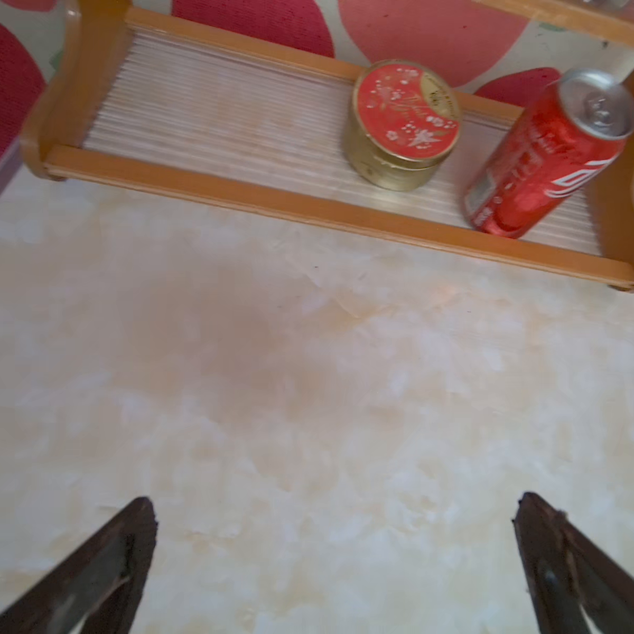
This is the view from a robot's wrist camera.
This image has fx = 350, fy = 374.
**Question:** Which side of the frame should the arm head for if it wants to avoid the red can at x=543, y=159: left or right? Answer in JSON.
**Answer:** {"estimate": "left"}

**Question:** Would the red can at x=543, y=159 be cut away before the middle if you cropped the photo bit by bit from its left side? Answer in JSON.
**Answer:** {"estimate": "no"}

